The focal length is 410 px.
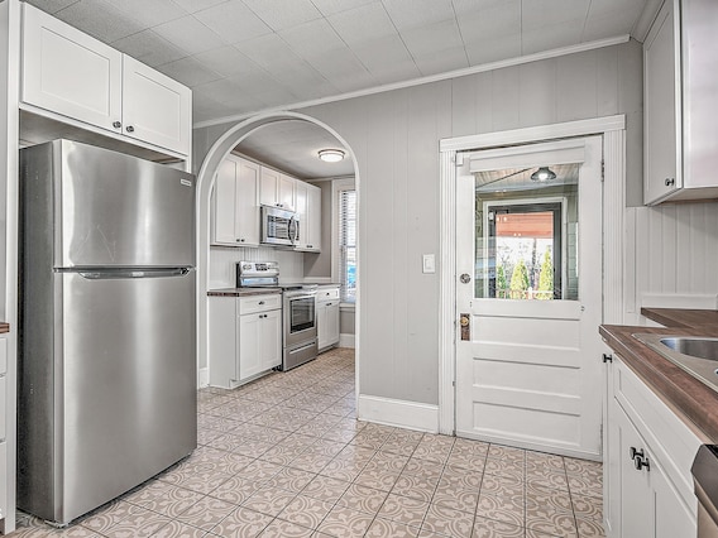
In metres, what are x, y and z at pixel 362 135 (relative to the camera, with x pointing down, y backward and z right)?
(-0.99, -3.08, 0.02)

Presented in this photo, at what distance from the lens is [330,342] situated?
217 inches

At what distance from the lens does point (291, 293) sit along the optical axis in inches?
178

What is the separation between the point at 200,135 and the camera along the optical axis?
3763 mm

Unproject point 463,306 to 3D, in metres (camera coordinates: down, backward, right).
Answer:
(0.25, -2.79, 0.69)

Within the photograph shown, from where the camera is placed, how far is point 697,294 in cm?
226

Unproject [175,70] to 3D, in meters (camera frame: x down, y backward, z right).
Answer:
(-1.33, -2.72, -1.23)

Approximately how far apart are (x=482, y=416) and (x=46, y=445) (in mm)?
2379

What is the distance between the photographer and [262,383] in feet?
13.1

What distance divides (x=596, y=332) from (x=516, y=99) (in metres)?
1.51

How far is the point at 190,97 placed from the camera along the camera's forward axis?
260cm

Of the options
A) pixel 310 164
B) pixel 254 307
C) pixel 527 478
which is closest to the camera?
pixel 527 478

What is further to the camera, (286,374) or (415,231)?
(286,374)

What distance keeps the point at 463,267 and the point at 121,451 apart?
2.21m

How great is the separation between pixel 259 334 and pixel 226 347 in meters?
0.36

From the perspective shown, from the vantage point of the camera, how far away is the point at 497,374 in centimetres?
271

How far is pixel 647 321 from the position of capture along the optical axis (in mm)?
2232

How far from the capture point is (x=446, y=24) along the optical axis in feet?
7.37

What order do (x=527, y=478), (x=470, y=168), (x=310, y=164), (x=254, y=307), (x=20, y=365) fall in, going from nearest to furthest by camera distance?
(x=20, y=365) → (x=527, y=478) → (x=470, y=168) → (x=254, y=307) → (x=310, y=164)

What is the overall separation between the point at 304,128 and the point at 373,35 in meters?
1.66

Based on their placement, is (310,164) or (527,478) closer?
(527,478)

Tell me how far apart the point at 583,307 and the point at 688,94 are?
1.20 metres

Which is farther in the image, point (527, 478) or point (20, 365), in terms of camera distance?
point (527, 478)
